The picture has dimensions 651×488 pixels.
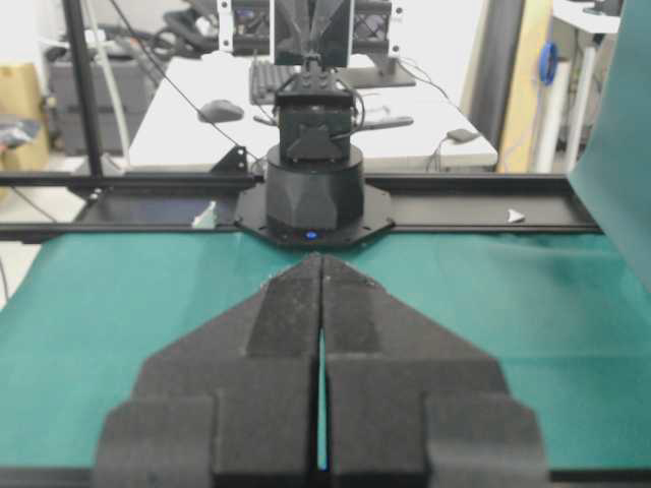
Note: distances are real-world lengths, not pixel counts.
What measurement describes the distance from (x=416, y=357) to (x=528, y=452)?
0.84 inches

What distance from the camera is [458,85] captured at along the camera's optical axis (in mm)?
2008

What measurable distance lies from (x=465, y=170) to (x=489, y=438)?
1159 millimetres

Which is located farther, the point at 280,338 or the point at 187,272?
the point at 187,272

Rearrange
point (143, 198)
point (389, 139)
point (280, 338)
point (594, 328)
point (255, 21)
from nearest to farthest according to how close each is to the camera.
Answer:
point (280, 338) → point (594, 328) → point (255, 21) → point (143, 198) → point (389, 139)

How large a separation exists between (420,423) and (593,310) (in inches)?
25.80

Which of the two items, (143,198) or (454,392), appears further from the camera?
(143,198)

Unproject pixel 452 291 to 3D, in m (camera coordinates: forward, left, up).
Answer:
(0.708, -0.140, -0.040)

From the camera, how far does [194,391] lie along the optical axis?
0.085 meters

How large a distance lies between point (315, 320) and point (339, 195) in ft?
2.190

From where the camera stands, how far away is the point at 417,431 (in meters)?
0.079

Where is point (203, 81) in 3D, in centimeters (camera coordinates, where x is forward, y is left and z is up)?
(148.2, 26.3, 38.6)

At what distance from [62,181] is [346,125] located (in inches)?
17.11

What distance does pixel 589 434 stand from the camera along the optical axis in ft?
1.717

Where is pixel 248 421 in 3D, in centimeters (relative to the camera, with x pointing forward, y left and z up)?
(8.0, 0.9, -2.0)

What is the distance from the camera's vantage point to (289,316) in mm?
112

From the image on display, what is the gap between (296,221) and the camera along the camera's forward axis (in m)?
0.792

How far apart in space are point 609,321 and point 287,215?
37.4 centimetres

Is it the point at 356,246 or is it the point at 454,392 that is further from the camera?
the point at 356,246

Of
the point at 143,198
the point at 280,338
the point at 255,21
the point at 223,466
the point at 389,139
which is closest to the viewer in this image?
the point at 223,466

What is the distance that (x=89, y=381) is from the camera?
572mm

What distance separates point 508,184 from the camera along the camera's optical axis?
0.953 metres

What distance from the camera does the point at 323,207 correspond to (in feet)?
2.570
